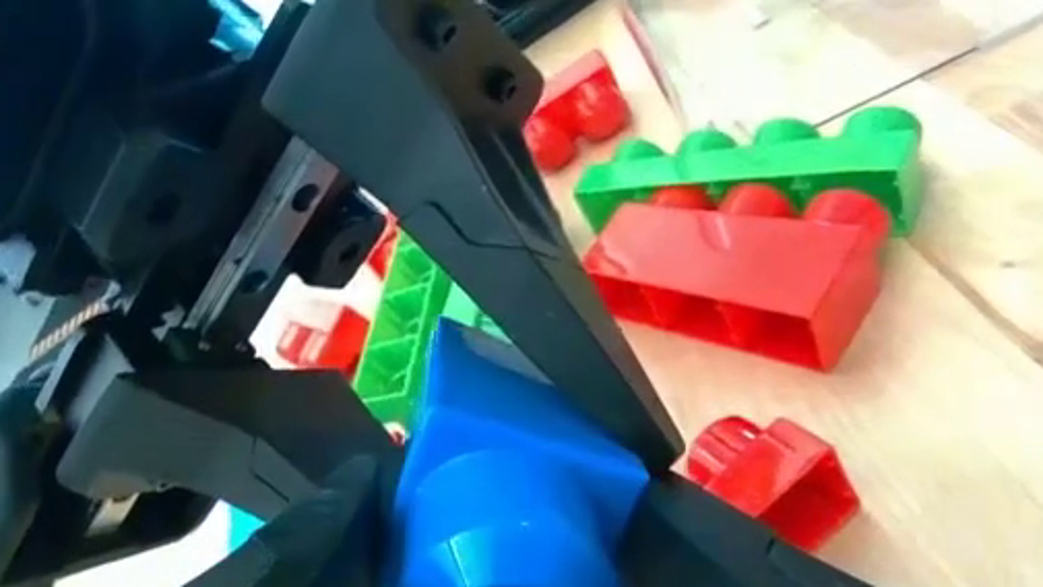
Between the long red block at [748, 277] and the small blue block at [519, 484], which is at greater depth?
the long red block
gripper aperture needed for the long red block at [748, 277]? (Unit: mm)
59 millimetres
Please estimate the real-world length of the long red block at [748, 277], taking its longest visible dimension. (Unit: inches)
3.9 inches
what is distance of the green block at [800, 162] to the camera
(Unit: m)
0.240 metres
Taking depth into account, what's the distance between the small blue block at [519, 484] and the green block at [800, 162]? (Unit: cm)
22.2 centimetres
